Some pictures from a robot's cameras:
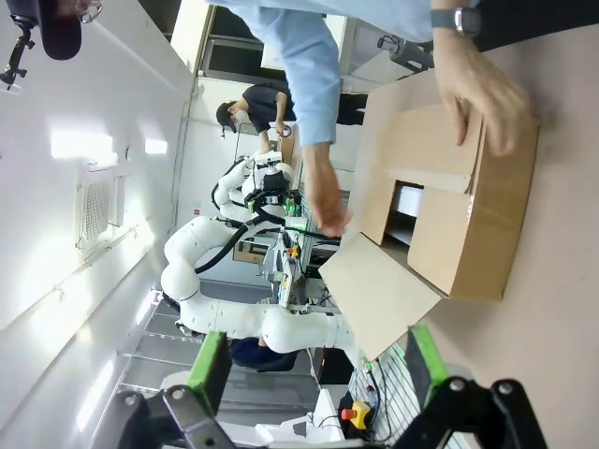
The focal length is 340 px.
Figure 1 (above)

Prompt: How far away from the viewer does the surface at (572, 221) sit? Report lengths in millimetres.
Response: 297 mm.

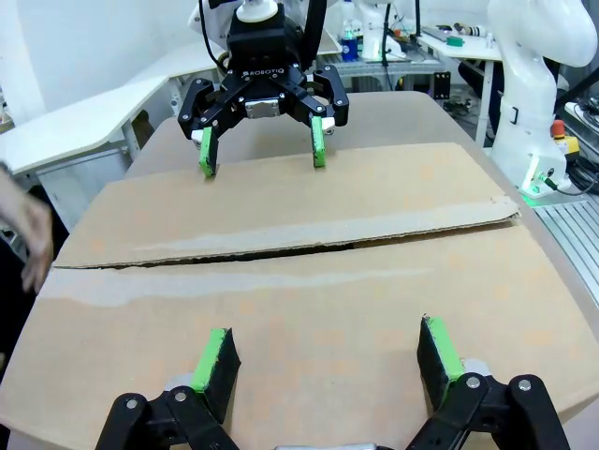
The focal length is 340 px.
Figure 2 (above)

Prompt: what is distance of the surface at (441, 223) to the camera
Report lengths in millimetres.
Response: 193 mm.

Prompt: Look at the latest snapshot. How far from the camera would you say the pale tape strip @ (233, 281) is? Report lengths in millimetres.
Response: 184 mm.

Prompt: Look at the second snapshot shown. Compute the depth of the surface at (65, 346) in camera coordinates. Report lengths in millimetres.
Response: 149 mm.

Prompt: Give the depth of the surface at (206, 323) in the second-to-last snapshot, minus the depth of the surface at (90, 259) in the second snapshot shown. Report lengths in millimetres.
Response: 725 mm.

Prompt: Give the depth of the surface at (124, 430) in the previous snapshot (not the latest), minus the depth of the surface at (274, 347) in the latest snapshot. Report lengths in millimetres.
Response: -71 mm.

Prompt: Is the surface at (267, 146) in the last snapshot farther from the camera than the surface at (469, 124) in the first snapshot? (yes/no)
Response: Yes.

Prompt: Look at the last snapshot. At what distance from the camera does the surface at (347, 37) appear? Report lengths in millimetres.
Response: 1469 mm.

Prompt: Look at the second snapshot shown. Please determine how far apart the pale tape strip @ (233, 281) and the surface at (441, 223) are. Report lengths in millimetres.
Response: 127 mm.

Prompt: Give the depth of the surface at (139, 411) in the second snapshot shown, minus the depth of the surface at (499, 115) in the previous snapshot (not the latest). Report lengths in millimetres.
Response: -220 mm.

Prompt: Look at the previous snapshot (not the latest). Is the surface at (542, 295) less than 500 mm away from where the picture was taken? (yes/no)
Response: Yes.

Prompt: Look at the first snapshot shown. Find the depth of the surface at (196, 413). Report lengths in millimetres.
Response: 89 mm.

